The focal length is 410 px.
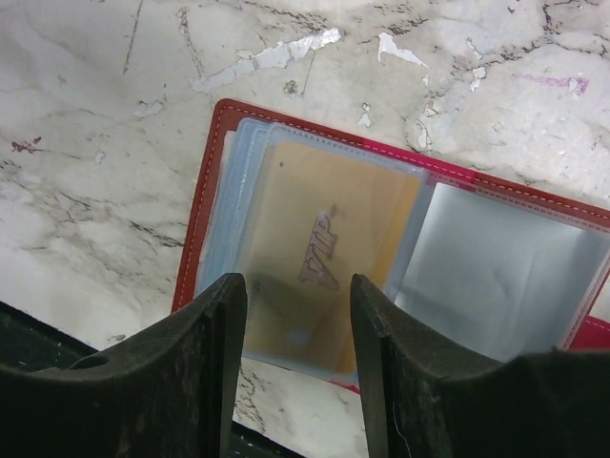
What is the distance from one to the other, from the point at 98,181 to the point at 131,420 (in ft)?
0.46

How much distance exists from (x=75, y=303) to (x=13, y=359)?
4.7cm

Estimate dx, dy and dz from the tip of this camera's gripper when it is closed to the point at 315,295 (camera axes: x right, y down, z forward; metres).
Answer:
(0.007, 0.006, 0.014)

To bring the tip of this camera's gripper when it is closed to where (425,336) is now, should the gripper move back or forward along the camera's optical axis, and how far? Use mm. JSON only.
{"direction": "back", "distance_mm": 61}

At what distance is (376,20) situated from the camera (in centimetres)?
14.9

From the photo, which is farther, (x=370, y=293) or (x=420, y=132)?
(x=420, y=132)

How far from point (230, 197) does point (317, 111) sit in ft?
0.15

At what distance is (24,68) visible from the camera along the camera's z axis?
16.9 cm

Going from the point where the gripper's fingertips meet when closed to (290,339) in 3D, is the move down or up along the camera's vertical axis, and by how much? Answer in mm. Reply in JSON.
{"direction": "down", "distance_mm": 25}

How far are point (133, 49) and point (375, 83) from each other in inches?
3.72

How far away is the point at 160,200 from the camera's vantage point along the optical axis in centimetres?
17.5

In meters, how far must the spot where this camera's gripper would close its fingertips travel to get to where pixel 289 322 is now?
0.03

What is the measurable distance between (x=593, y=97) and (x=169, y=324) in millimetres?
160

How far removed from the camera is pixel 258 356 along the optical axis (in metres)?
0.17

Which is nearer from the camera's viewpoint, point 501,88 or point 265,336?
point 501,88

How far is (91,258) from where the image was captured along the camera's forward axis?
0.18 meters

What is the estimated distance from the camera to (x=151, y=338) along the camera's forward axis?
8.8 centimetres

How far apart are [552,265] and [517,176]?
0.04 meters

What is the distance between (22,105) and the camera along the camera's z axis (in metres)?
0.17

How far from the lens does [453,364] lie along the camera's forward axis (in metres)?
0.07

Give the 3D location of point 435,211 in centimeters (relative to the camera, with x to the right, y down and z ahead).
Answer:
(4.9, -0.7, 15.5)

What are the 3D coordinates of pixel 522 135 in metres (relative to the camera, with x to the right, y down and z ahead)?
(0.081, -0.034, 0.152)

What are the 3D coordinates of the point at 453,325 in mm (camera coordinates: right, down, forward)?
(59, 39, 163)

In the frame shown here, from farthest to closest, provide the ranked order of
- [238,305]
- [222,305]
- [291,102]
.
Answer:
[291,102] > [238,305] > [222,305]

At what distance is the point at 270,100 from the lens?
6.29 inches

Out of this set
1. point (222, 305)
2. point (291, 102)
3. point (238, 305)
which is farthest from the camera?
point (291, 102)

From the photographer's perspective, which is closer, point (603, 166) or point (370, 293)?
point (370, 293)
